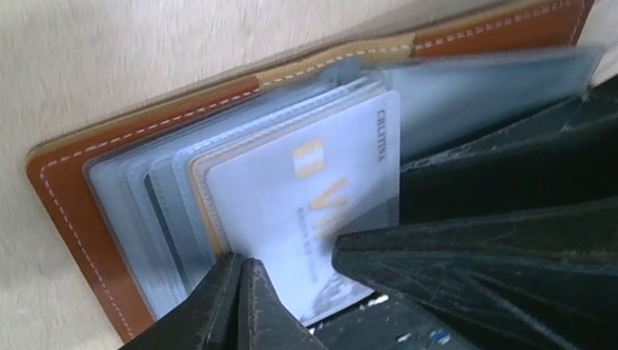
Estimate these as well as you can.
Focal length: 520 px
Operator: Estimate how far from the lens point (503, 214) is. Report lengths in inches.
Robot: 5.2 inches
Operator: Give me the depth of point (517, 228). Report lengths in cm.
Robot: 12.7 centimeters
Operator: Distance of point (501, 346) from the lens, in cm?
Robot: 15.0 centimeters
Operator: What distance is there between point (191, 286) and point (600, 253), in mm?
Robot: 100 millimeters
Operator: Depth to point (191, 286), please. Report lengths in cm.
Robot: 14.5 centimeters
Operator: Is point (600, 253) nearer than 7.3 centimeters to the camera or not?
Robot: No
